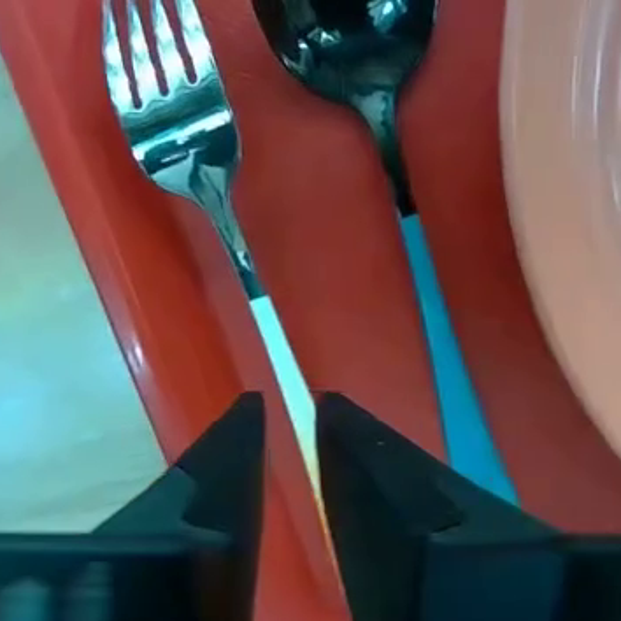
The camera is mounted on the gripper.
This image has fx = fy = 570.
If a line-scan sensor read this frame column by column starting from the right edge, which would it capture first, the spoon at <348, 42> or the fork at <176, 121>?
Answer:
the spoon
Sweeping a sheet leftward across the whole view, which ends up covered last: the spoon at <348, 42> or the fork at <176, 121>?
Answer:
the fork
